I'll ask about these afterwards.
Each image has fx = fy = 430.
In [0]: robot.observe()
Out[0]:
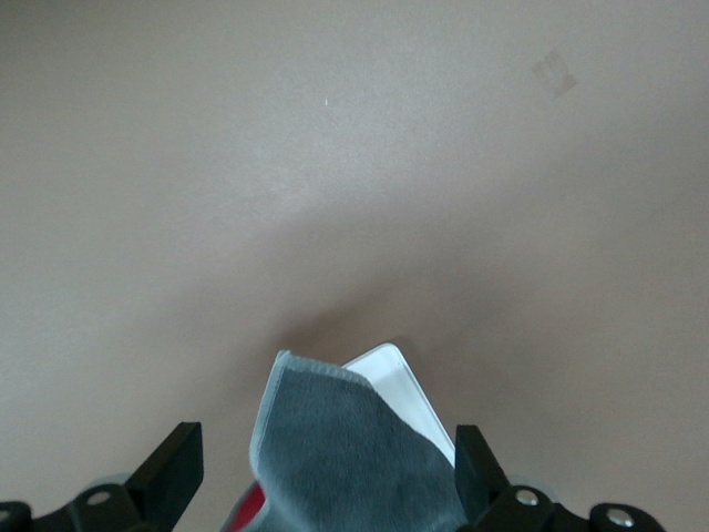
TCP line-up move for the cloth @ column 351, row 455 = right: 7 mm, then down: 28 mm
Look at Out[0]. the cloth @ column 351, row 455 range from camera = 202 mm
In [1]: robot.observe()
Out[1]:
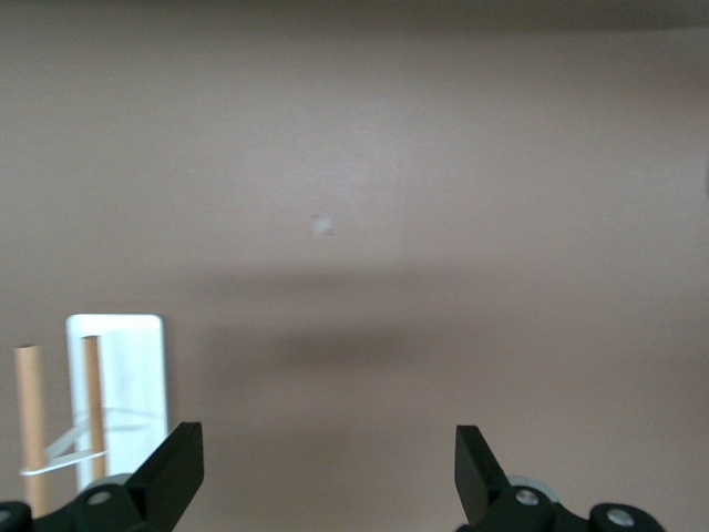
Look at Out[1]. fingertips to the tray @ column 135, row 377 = 444 mm
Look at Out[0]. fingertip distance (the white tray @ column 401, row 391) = 167 mm
